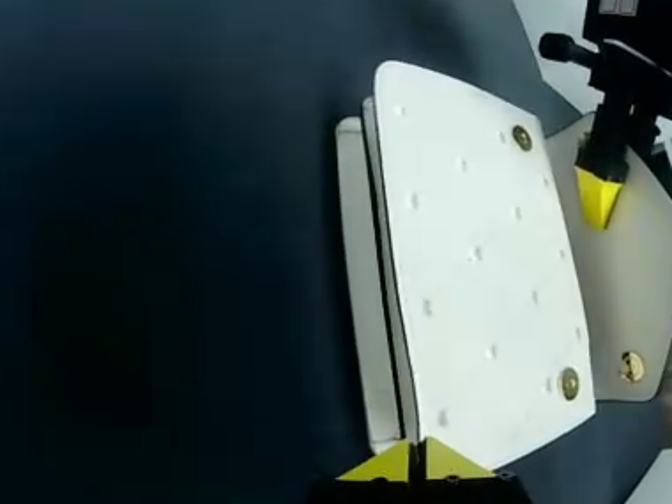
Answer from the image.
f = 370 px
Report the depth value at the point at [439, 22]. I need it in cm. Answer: 32.1 centimetres
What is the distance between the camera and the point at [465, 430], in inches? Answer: 4.9 inches
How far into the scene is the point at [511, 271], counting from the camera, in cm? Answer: 15.9 centimetres
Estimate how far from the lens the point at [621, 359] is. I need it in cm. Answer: 17.4 centimetres
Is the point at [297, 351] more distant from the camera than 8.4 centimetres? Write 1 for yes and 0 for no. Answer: 1
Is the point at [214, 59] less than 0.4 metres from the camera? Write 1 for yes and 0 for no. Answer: 1
